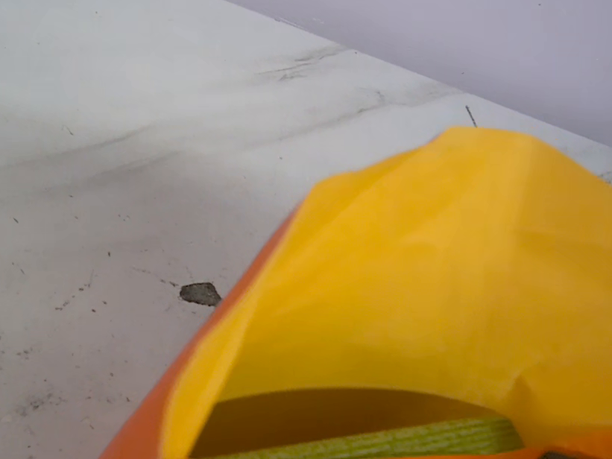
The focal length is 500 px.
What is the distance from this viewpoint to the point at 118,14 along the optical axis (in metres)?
0.36

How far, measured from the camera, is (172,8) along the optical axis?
399mm

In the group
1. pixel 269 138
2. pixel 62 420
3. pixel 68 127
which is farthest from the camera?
pixel 269 138

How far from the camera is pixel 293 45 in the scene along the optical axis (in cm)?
46.2

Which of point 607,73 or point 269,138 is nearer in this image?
point 269,138

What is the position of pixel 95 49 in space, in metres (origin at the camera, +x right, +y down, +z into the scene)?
(-0.142, -0.113, 0.331)

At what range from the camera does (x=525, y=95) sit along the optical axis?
651 millimetres

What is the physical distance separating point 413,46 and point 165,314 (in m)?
0.40

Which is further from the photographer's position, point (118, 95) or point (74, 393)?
point (118, 95)

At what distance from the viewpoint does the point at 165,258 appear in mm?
273

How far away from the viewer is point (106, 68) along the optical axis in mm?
326

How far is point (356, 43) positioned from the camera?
21.07 inches

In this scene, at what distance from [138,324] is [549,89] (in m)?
0.56

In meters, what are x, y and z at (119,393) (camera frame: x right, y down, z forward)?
(-0.087, 0.072, 0.215)

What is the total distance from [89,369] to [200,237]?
10.6 cm

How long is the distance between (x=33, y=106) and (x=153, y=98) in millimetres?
82

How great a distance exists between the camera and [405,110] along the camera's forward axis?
0.51m

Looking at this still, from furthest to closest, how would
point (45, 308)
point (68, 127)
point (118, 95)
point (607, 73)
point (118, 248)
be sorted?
point (607, 73)
point (118, 95)
point (68, 127)
point (118, 248)
point (45, 308)

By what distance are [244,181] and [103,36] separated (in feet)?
0.44

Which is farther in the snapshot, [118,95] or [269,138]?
[269,138]

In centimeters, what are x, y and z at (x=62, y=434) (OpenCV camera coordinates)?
(-10.5, 8.3, 19.2)

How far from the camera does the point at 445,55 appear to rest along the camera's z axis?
0.58 m

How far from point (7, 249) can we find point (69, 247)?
0.102 feet
